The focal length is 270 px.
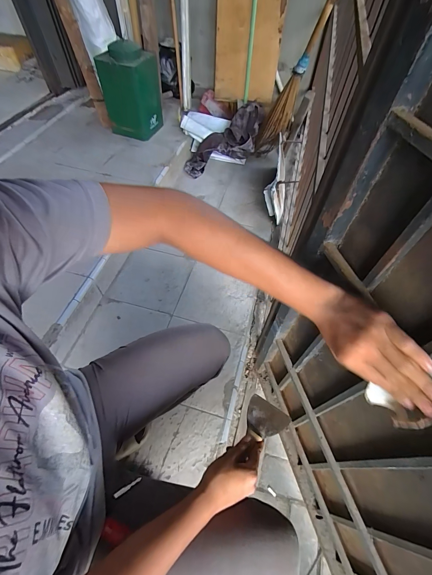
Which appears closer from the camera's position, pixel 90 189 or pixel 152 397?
pixel 90 189

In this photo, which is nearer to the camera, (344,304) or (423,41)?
(423,41)

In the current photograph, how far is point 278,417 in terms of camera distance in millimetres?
574

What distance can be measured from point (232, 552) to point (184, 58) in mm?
1932

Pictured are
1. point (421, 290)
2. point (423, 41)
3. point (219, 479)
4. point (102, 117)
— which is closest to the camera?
point (423, 41)

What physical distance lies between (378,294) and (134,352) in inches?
19.90

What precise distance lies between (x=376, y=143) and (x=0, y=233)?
411mm

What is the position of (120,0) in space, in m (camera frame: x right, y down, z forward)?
(-0.475, -1.421, 1.320)

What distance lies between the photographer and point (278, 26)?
4.392 feet

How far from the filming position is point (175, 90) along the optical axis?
160.9cm

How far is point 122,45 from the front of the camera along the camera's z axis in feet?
3.720

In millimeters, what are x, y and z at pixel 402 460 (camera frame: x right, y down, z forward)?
(277, 257, 395)

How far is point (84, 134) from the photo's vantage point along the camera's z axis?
4.850 ft

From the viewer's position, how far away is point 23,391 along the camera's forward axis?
0.893 ft

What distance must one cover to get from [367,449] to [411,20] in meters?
0.605

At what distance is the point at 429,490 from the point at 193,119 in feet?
5.721

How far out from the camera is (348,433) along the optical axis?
548 mm

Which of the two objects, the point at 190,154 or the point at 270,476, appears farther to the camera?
the point at 190,154

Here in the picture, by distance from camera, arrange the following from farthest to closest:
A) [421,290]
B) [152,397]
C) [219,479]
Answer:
[152,397] > [219,479] > [421,290]

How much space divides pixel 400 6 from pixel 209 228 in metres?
0.286

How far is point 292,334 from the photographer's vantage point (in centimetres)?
72.8

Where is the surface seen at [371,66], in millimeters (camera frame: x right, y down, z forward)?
(182, -260, 313)

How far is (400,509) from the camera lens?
1.480 ft
